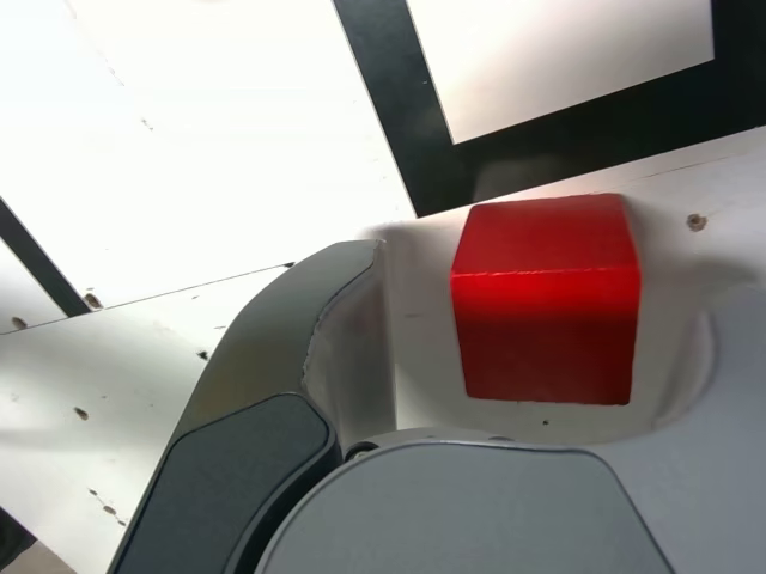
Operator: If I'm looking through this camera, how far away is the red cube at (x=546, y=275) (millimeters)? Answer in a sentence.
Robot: The distance from the camera to the red cube at (x=546, y=275) is 98 mm.
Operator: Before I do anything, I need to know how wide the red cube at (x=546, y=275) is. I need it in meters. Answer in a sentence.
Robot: The real width of the red cube at (x=546, y=275) is roughly 0.04 m.
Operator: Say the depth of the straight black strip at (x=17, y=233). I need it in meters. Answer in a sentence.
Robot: In this image, the depth of the straight black strip at (x=17, y=233) is roughly 0.21 m.
